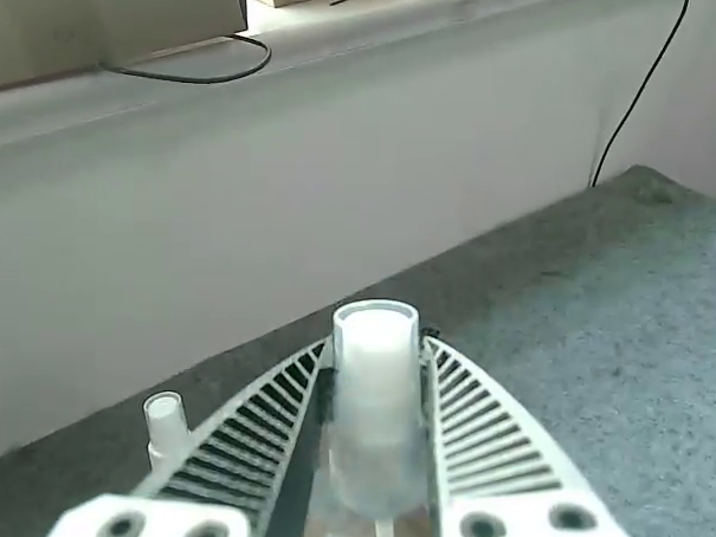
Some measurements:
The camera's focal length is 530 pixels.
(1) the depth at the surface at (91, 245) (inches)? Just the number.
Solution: 15.4
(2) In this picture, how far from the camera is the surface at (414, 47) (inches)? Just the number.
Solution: 17.9
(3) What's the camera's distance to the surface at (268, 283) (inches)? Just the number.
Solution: 19.1
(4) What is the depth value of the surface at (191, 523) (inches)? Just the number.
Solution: 2.9
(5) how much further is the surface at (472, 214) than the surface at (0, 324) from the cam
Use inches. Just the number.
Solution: 7.9
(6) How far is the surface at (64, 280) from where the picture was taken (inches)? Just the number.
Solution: 15.5
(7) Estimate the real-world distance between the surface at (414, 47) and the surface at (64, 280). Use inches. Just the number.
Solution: 13.1
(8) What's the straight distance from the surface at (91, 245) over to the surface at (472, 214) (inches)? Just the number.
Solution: 14.8
